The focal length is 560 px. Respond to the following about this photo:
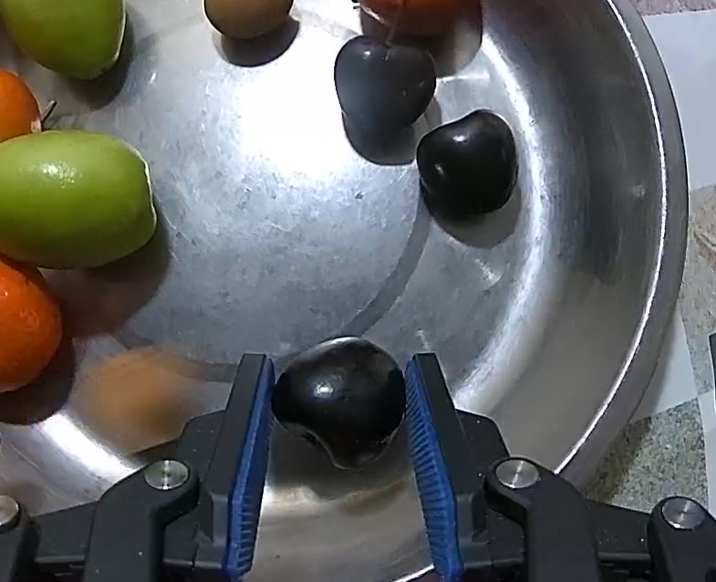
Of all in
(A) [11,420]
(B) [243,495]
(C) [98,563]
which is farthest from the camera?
(A) [11,420]

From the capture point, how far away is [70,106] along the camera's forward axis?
15.7 centimetres

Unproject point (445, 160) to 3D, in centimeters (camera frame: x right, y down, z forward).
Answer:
(2.2, -3.3, 13.7)

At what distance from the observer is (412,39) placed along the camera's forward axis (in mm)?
154

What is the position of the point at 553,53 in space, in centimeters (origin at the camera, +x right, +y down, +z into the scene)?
(5.7, -6.7, 14.3)

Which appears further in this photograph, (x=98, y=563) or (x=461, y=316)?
(x=461, y=316)

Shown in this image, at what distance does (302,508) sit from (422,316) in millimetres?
62

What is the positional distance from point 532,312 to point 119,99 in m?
0.139

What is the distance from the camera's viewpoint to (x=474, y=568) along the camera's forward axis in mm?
70

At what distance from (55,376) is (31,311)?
29 millimetres

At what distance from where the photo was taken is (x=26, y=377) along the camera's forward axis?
0.431ft

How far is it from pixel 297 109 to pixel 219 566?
12.6cm

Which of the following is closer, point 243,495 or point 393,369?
point 243,495

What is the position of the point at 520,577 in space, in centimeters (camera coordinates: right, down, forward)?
(2.2, 4.0, 6.8)

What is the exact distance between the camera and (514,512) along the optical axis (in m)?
0.078

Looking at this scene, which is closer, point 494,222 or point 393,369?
point 393,369

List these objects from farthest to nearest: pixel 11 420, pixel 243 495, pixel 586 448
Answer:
1. pixel 11 420
2. pixel 586 448
3. pixel 243 495

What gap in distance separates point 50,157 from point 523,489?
12.4cm

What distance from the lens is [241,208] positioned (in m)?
0.154

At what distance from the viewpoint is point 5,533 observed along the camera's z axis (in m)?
0.064

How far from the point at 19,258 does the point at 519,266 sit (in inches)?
5.29

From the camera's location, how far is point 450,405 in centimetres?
10.5

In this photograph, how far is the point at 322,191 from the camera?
0.506 ft
